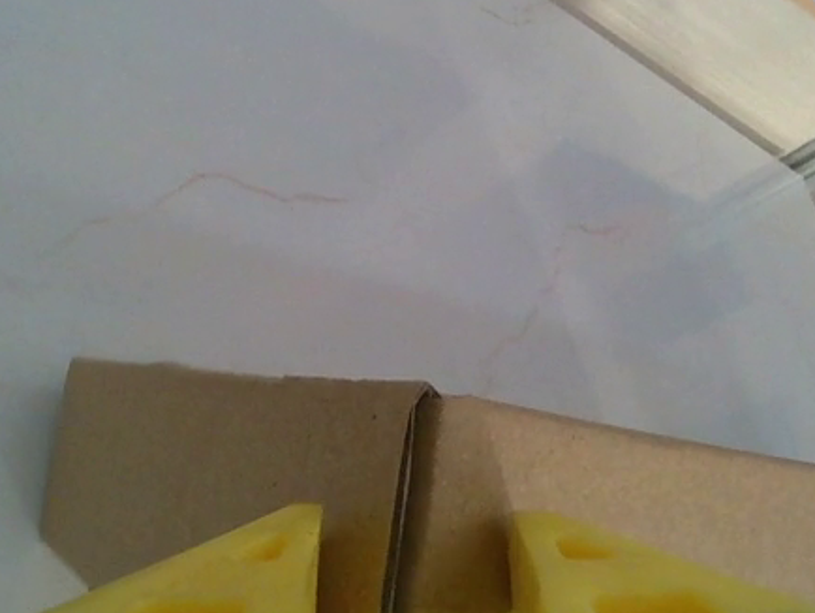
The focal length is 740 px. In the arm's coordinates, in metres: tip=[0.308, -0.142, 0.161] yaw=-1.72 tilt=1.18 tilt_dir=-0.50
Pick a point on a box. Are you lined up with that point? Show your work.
Box: at (171, 454)
Where the gripper would land if it went straight down: (424, 550)
Error right in the picture ≈ -0.010 m
Error up in the picture ≈ 0.030 m
Picture right, in the arm's axes = (cos(yaw), sin(yaw)) = (cos(-1.72), sin(-1.72)) = (-0.149, -0.989)
Picture up, in the arm's axes = (-sin(yaw), cos(yaw)) = (0.989, -0.149)
Move = error right · picture right + error up · picture up = -0.010 · (-0.149, -0.989) + 0.030 · (0.989, -0.149) = (0.031, 0.005) m
Goal = tip + move = (0.308, -0.142) + (0.031, 0.005) = (0.339, -0.137) m
Distance to move = √(0.031² + 0.005²) = 0.031 m
Lined up (within 0.02 m)? 0.031 ≥ 0.02, so no
